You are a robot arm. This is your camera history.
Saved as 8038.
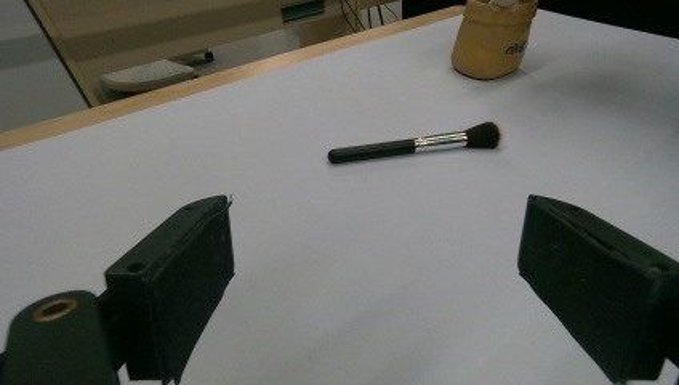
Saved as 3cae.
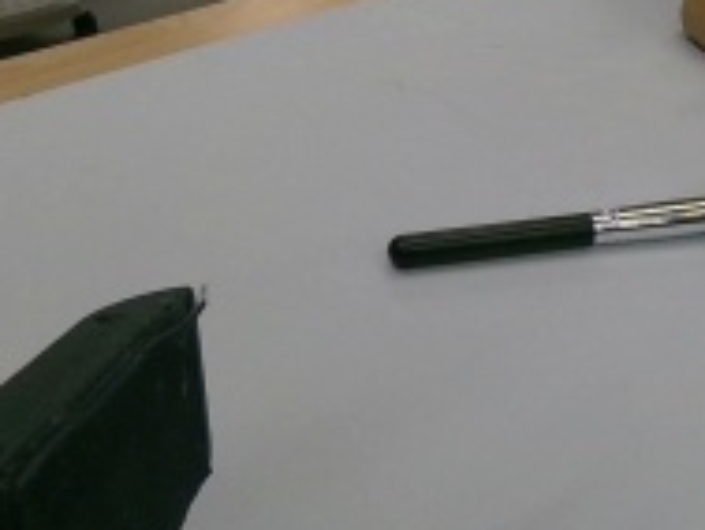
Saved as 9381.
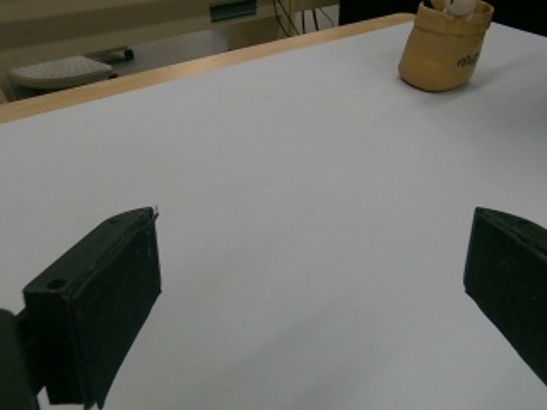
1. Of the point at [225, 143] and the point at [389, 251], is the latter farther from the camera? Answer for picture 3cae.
no
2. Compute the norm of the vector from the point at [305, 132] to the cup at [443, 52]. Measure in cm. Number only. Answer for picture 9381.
17
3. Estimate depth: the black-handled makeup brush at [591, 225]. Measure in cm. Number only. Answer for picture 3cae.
28
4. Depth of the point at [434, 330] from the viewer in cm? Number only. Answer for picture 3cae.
27
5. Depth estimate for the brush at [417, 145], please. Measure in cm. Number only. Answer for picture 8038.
29
